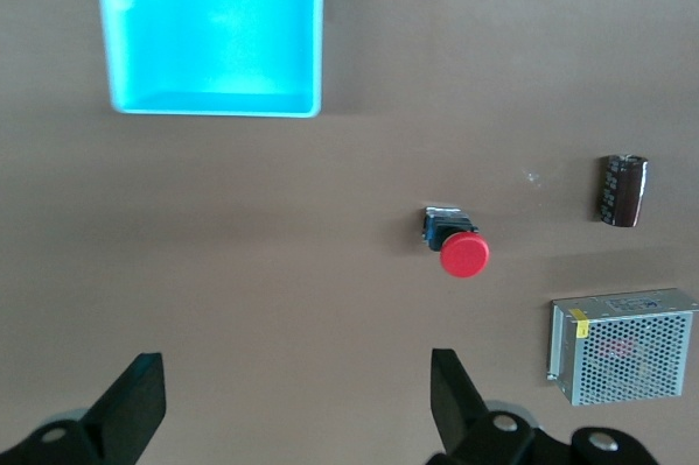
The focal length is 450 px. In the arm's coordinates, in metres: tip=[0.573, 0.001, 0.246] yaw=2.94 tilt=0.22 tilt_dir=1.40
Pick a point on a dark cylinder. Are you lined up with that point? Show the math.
Dark cylinder: pixel (620, 203)
Where the gripper would land: (315, 174)
Gap right in the picture ≈ 0.271 m
Gap up in the picture ≈ -0.027 m
Picture right, in the arm's axes = (cos(yaw), sin(yaw)) = (cos(2.94), sin(2.94)) = (-0.980, 0.200)
Picture up, in the arm's axes = (-sin(yaw), cos(yaw)) = (-0.200, -0.980)
Move = gap right · picture right + gap up · picture up = 0.271 · (-0.980, 0.200) + (-0.027) · (-0.200, -0.980) = (-0.260, 0.081) m
Target = tip + move = (0.573, 0.001) + (-0.260, 0.081) = (0.313, 0.082) m
Length of the move = √((-0.260)² + 0.081²) = 0.272 m
Lined up (within 0.02 m)? 0.272 ≥ 0.02, so no
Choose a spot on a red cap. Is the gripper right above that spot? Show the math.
Red cap: pixel (463, 254)
Where the gripper would land: (315, 174)
Gap right in the picture ≈ 0.116 m
Gap up in the picture ≈ -0.047 m
Picture right, in the arm's axes = (cos(yaw), sin(yaw)) = (cos(2.94), sin(2.94)) = (-0.980, 0.200)
Picture up, in the arm's axes = (-sin(yaw), cos(yaw)) = (-0.200, -0.980)
Move = gap right · picture right + gap up · picture up = 0.116 · (-0.980, 0.200) + (-0.047) · (-0.200, -0.980) = (-0.104, 0.069) m
Target = tip + move = (0.573, 0.001) + (-0.104, 0.069) = (0.469, 0.070) m
Length of the move = √((-0.104)² + 0.069²) = 0.125 m
Lined up (within 0.02 m)? 0.125 ≥ 0.02, so no
